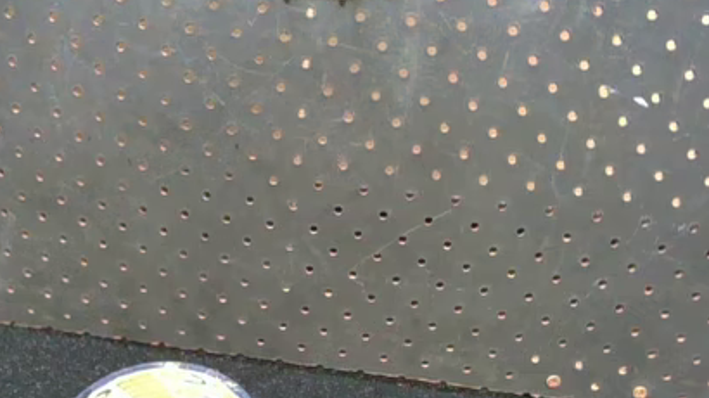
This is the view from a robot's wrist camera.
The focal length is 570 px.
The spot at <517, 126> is 16 cm above the table.
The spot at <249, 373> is 0 cm above the table.
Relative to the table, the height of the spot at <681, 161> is 15 cm.
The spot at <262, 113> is 15 cm above the table.
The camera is 23 cm above the table.
